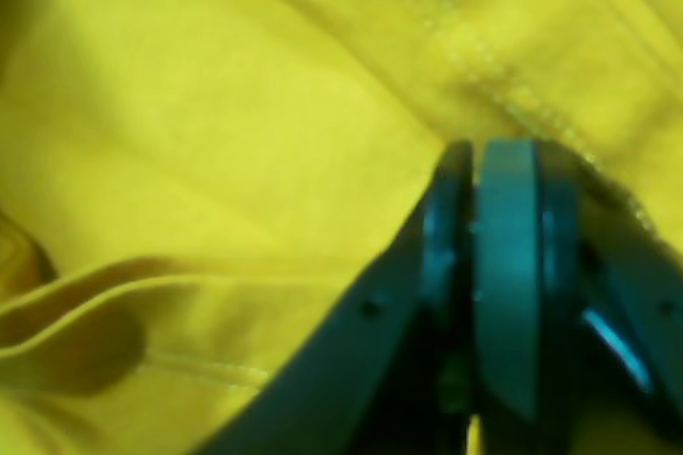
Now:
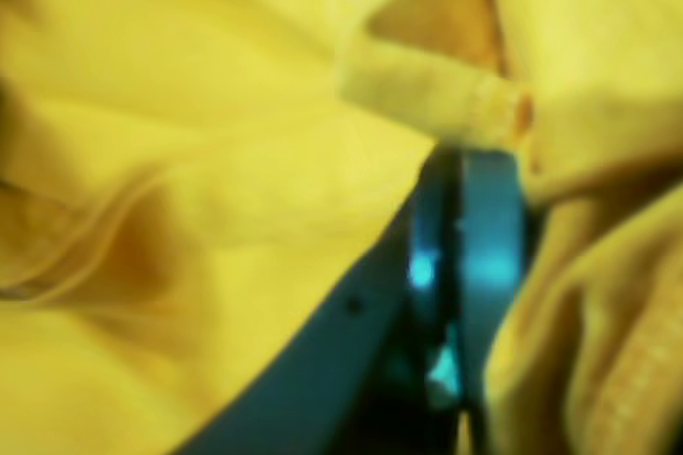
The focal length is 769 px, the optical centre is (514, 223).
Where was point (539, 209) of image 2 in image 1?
moved
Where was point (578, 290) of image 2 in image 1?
moved
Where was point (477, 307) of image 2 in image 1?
moved
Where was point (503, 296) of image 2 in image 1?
moved
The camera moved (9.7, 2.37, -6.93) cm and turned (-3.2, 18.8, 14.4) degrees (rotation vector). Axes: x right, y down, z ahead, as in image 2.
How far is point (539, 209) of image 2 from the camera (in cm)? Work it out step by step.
Same point in image 1: it moved, so can't triangulate
Estimated depth ≈ 9.3 cm
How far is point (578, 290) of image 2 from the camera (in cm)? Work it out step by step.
Same point in image 1: it moved, so can't triangulate
Estimated depth ≈ 8.4 cm
